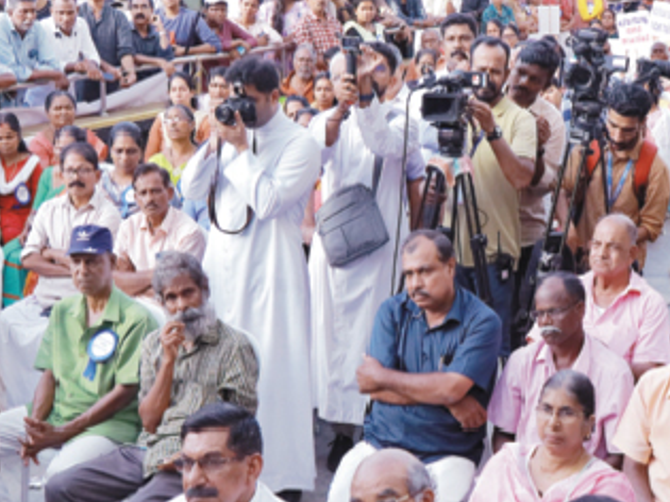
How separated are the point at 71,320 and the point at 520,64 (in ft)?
6.81

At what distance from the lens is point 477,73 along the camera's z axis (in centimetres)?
550

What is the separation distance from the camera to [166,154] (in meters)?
7.25

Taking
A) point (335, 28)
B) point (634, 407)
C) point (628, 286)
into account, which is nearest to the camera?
point (634, 407)

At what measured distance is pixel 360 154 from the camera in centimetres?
580

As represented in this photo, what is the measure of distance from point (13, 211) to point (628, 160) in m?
3.02

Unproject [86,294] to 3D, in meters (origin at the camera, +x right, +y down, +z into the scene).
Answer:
(-0.91, 0.16, 5.07)

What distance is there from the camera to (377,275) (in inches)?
232

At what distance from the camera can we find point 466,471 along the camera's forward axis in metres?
4.35

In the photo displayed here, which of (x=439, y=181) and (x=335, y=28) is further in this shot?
(x=335, y=28)

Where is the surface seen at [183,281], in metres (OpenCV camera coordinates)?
(-0.50, 0.10, 4.64)

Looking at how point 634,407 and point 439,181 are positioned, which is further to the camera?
point 439,181

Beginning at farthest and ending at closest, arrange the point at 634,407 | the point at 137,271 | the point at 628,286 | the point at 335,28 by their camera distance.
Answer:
the point at 335,28, the point at 137,271, the point at 628,286, the point at 634,407

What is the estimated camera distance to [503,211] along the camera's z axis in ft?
18.9

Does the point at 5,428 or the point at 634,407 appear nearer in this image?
the point at 634,407

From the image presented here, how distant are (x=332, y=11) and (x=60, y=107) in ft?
10.6

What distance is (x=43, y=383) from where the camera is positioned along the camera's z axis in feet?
16.6

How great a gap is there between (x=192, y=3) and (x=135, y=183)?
627 cm

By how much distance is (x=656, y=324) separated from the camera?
4830 mm

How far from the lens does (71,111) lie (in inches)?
311

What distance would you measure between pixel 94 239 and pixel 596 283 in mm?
1812

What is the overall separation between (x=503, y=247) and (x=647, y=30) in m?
4.40

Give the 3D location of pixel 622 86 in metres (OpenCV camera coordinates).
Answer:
(1.25, -0.72, 6.13)
